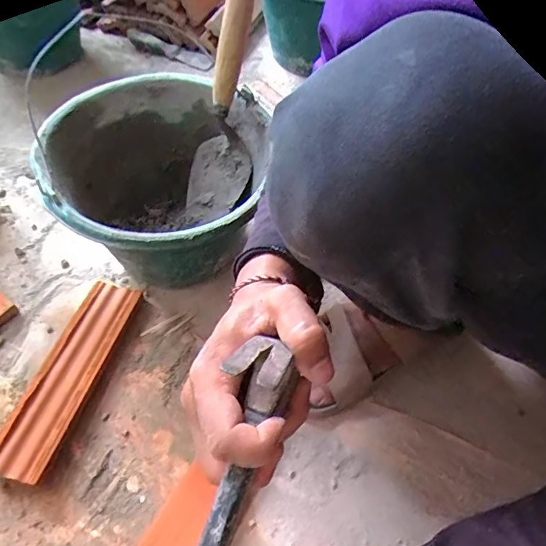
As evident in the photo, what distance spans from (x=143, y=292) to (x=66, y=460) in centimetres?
20.2

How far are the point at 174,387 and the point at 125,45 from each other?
69.0 centimetres

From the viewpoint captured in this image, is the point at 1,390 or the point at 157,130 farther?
the point at 157,130

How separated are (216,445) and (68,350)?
1.091 feet

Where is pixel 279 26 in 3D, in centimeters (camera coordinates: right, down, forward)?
(1.2, -44.9, 79.2)

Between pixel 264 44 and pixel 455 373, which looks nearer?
pixel 455 373

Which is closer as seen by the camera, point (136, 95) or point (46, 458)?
point (46, 458)

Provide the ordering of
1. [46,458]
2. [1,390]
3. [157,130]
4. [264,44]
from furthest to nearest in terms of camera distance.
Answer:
[264,44] → [157,130] → [1,390] → [46,458]

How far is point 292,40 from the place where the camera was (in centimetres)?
81.2

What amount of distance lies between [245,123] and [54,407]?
38.4cm

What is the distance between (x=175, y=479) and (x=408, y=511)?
0.788 ft

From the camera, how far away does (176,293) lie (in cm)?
56.2

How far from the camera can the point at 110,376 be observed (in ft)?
1.67

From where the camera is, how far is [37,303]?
0.55m

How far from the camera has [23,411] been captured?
0.45 m

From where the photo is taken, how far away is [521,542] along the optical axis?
0.23 metres

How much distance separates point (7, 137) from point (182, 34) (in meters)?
0.43

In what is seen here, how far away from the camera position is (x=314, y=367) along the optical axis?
0.24 meters

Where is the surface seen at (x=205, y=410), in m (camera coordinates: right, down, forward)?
(-0.036, 0.072, 0.234)

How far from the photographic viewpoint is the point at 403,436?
0.49m

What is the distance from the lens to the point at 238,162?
55.5 centimetres

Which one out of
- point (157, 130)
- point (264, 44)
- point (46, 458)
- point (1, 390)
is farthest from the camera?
point (264, 44)

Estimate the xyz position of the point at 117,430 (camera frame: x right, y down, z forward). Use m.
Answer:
(-0.167, 0.169, 0.476)
